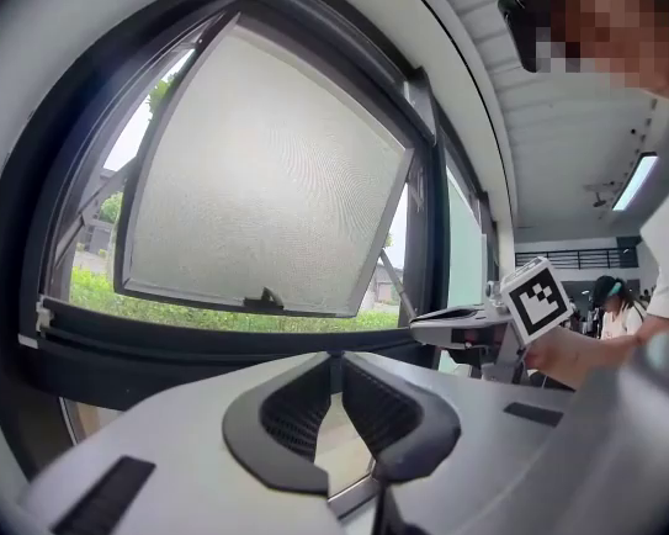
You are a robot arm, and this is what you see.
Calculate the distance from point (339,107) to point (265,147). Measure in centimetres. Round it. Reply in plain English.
As the crow flies, point (339,107) to point (265,147) is 29 centimetres.
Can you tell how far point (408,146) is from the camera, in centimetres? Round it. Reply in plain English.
The z-distance from the camera to point (408,146) is 66 centimetres.
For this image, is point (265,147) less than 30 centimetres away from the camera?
no
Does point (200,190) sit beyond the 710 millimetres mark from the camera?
no
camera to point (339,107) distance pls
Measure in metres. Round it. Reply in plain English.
The camera is separated from point (339,107) by 0.49 metres.
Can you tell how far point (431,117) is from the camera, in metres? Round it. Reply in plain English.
Relative to the camera, point (431,117) sits at a depth of 0.67 metres.
